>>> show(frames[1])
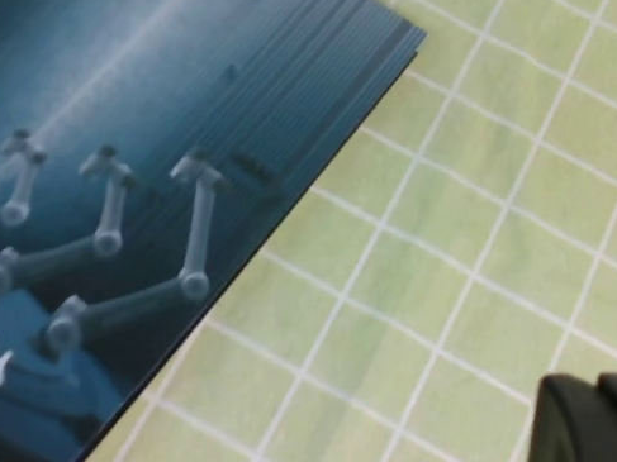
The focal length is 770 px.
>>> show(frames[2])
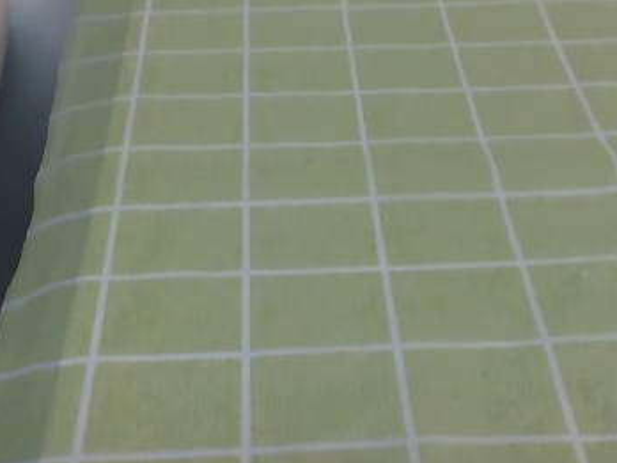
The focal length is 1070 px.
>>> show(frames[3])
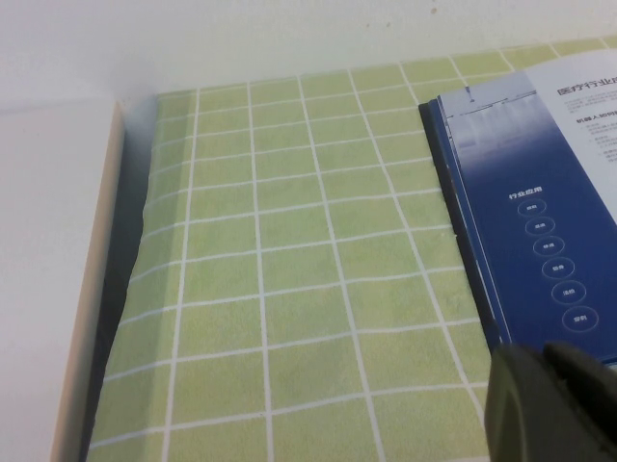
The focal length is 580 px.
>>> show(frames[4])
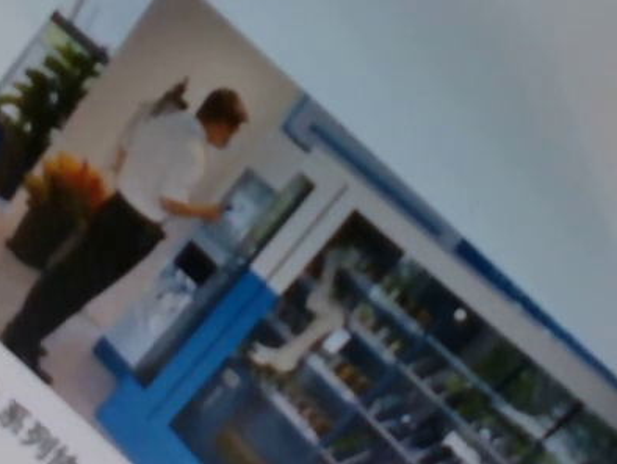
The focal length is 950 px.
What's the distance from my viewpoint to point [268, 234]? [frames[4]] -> 5.2 inches
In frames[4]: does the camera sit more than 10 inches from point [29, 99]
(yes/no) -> No
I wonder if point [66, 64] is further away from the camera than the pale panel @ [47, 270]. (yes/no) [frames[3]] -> Yes
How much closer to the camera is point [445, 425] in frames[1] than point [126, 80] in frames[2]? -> 7.0 inches
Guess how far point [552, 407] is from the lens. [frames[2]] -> 13.4 inches
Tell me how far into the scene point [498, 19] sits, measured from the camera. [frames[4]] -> 4.9 inches
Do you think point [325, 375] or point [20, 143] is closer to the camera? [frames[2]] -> Point [325, 375]
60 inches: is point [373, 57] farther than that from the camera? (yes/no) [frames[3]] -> No
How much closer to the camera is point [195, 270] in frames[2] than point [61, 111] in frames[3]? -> 7.8 inches
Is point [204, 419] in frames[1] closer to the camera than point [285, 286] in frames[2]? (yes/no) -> Yes
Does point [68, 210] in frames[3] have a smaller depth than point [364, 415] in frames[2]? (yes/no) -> No
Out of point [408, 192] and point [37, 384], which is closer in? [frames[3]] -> Point [37, 384]
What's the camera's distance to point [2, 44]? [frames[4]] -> 5.4 inches
